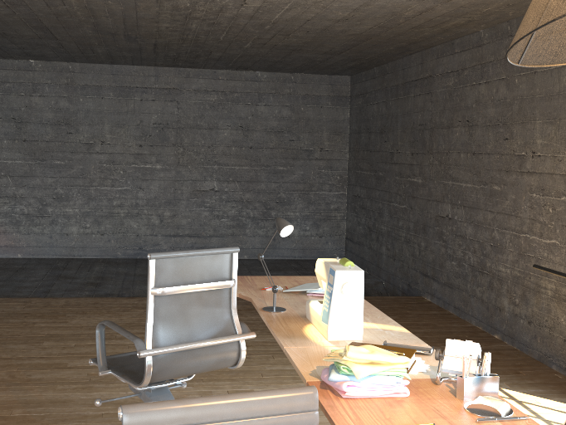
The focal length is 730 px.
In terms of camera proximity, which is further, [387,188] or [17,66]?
[17,66]

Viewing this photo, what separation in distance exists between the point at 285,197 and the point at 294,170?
403mm

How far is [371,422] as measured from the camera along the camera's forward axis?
1953 mm

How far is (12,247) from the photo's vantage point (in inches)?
379

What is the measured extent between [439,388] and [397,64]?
6.48m

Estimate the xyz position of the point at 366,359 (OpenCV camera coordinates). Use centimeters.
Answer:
(24, 42, 215)

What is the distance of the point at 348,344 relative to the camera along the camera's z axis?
2.73 metres

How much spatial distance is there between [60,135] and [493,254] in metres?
6.05

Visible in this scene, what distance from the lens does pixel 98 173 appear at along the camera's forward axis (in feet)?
32.0

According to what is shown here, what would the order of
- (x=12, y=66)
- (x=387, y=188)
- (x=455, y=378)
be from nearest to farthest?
1. (x=455, y=378)
2. (x=387, y=188)
3. (x=12, y=66)

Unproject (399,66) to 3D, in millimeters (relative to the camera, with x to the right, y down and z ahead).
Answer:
(1321, -1650, 8217)

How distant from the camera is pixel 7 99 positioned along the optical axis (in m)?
9.45

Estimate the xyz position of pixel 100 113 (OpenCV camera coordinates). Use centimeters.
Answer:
(-244, -132, 968)

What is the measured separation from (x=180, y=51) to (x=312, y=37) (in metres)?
1.94

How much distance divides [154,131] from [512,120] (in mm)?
5461

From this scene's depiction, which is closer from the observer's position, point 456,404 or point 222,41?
point 456,404

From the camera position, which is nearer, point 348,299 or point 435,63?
point 348,299

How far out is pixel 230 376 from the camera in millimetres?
4709

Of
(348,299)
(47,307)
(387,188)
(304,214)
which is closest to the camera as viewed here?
(348,299)

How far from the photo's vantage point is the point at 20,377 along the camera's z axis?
179 inches

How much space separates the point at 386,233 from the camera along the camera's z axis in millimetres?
8654

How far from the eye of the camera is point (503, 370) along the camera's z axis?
504 centimetres

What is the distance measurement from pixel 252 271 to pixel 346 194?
1989 mm
